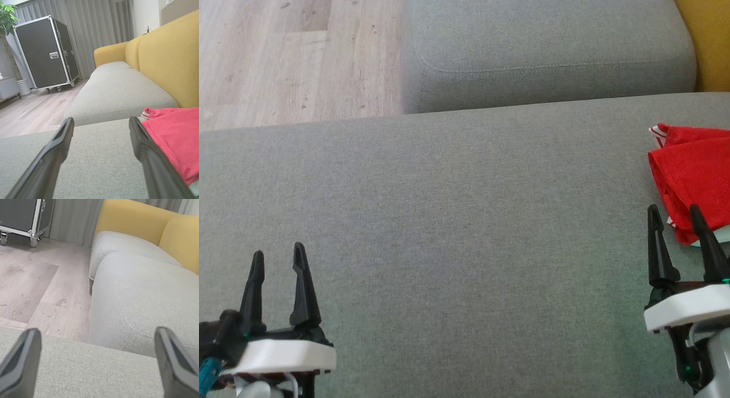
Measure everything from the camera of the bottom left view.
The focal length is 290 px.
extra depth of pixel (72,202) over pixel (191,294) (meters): 2.59
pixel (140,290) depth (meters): 0.89
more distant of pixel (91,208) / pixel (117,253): pixel (91,208)
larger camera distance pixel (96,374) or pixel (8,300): pixel (8,300)
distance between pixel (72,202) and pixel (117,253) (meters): 2.24
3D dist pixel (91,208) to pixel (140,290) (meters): 2.91
